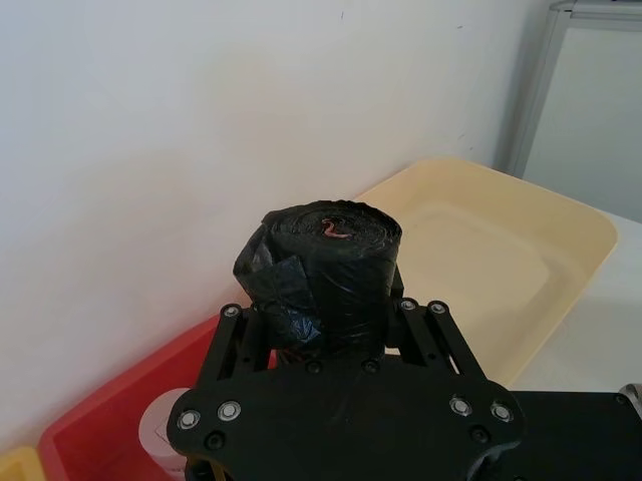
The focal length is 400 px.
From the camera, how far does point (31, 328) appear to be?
27.3 centimetres

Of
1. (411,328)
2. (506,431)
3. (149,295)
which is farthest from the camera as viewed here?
(149,295)

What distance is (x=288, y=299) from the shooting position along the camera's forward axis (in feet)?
0.445

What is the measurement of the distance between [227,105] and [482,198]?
1.381 ft

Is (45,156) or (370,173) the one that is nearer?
(45,156)

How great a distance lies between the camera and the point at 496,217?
596mm

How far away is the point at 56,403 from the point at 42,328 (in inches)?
2.82

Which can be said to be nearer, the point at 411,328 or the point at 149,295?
the point at 411,328

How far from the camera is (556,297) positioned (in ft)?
1.651

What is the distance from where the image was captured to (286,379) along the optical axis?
11.1 cm

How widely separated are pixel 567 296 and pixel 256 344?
487 millimetres

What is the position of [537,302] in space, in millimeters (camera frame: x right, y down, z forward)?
(276, 76, 497)

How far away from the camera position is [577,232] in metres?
0.534

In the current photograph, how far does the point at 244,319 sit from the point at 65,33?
208 mm

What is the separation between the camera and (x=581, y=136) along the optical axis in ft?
2.706

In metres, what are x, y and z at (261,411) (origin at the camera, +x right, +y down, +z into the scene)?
(-0.015, 0.044, 0.102)

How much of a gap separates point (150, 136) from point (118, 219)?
0.067 metres

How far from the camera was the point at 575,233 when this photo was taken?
53.5 centimetres

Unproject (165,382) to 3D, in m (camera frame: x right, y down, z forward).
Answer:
(-0.139, 0.126, 0.351)

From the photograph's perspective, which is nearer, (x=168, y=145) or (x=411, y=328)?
(x=411, y=328)

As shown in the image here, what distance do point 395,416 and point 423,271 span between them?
0.459m

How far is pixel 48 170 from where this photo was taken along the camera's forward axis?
0.247 meters

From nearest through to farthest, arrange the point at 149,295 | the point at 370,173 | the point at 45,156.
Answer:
the point at 45,156 < the point at 149,295 < the point at 370,173
